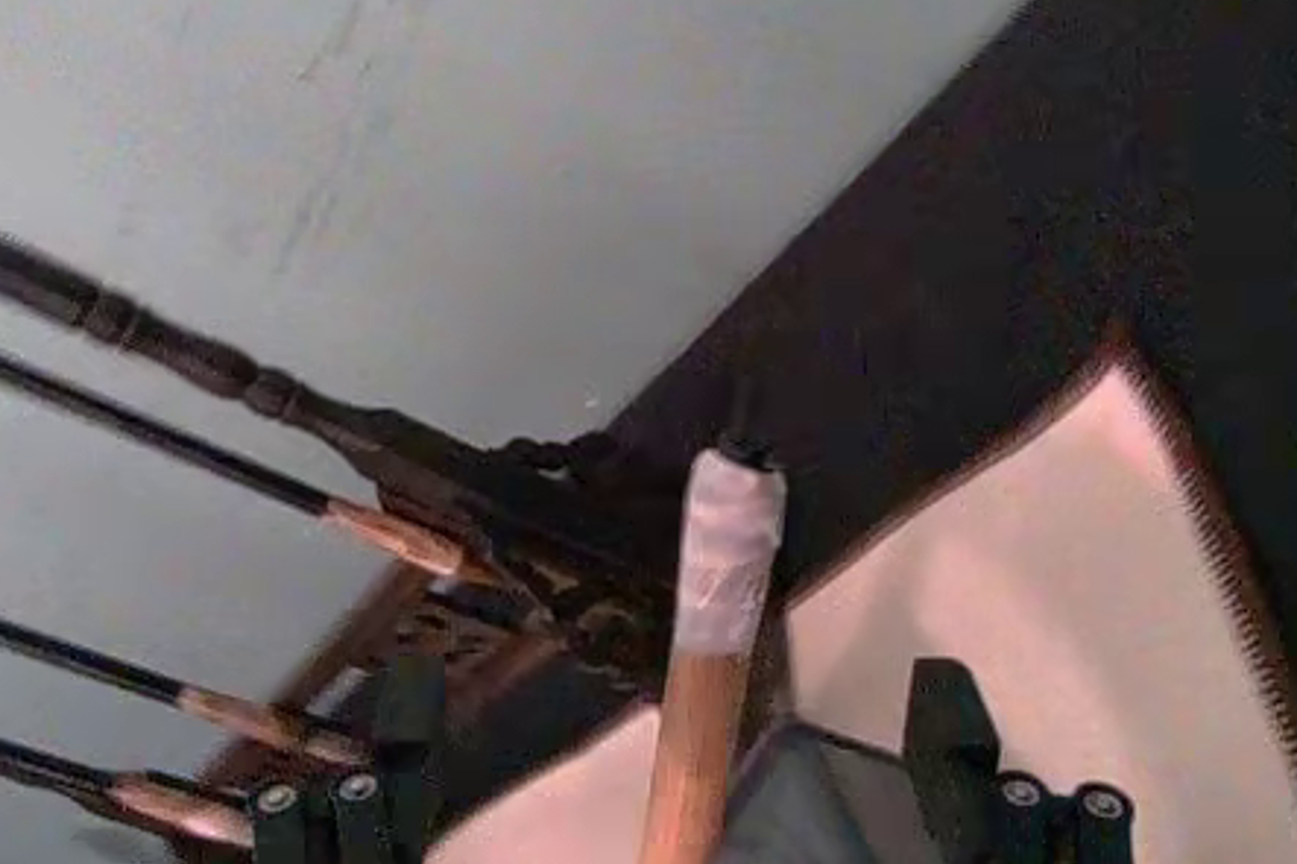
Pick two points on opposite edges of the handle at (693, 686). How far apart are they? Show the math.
True span ≈ 1.3 cm
Endpoints: (665, 682), (746, 694)
Span in pixels = √((746 - 665)² + (694 - 682)²) = 82 px
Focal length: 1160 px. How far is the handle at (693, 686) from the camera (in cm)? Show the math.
Distance from the camera = focal length × true span / span in pixels = 1160 × 1.3 / 82 = 18.4 cm
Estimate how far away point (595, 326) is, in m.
0.49
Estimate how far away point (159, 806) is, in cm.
41.6
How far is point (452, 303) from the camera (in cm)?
48.0
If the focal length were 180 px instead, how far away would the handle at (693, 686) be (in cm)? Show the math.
Distance from the camera = focal length × true span / span in pixels = 180 × 1.3 / 82 = 2.9 cm
